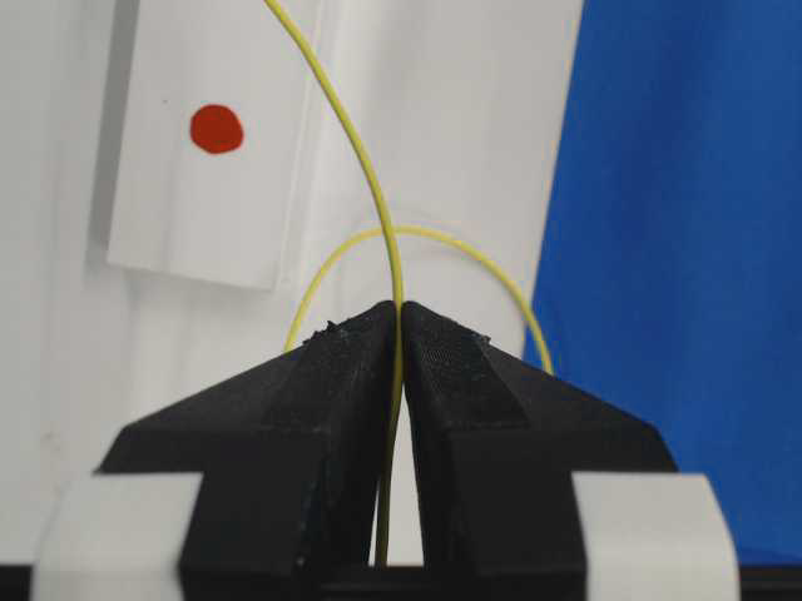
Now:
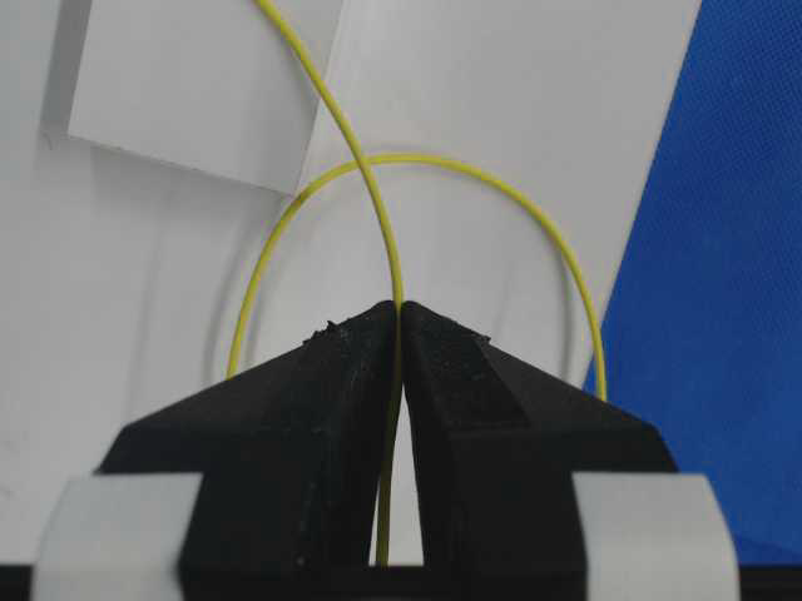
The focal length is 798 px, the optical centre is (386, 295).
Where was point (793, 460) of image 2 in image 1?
[695, 461]
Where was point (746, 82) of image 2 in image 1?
[612, 170]
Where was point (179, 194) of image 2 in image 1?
[191, 297]
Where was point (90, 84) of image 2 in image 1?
[121, 226]
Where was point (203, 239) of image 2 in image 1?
[211, 329]
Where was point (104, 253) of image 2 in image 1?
[138, 346]
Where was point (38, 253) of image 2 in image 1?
[89, 351]
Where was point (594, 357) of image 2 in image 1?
hidden
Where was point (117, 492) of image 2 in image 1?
on the gripper
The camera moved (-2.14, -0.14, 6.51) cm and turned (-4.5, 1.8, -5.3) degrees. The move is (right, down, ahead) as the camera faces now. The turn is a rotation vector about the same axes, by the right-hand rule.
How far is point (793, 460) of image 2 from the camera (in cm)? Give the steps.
In image 1: (695, 461)
Lens distortion: small
Corrected for the turn = (695, 461) rotated by (4.5, -1.8, 5.3) degrees = (649, 421)
Shift in x = 649 − 793 = -144 px
Pixels from centre = 649 − 386 = 263 px
Depth = (focal length × move right − pixels from centre × move ahead) ÷ shift = (798 × (-2.14) − 263 × 6.51) ÷ (-144) = (-1707.72 − 1712.13) ÷ (-144) = -3419.85 ÷ (-144) = 23.7 cm
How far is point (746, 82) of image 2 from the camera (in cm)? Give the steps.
In image 1: (612, 170)
Lens distortion: small
Corrected for the turn = (612, 170) rotated by (4.5, -1.8, 5.3) degrees = (602, 127)
Shift in x = 602 − 746 = -144 px
Pixels from centre = 602 − 386 = 216 px
Depth = (focal length × move right − pixels from centre × move ahead) ÷ shift = (798 × (-2.14) − 216 × 6.51) ÷ (-144) = (-1707.72 − 1406.16) ÷ (-144) = -3113.88 ÷ (-144) = 21.6 cm
